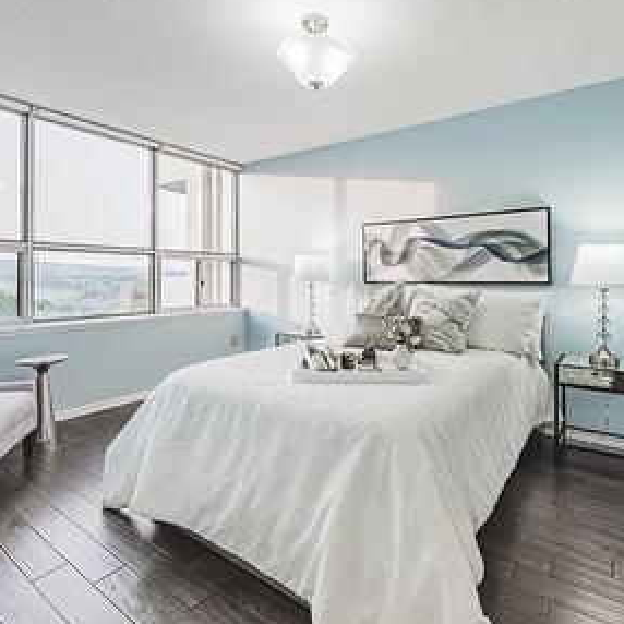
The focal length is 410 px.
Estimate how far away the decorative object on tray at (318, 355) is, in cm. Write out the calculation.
Opposite edges: (302, 355), (338, 355)
Actual size: about 17.6 cm
Apparent size = 338 - 302 = 36 px
Depth = focal length * actual size / apparent size = 410 * 17.6 / 36 = 200.4 cm
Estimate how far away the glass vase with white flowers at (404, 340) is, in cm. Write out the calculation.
Opposite edges: (404, 316), (404, 370)
Actual size: about 32.1 cm
Apparent size = 370 - 316 = 54 px
Depth = focal length * actual size / apparent size = 410 * 32.1 / 54 = 243.7 cm
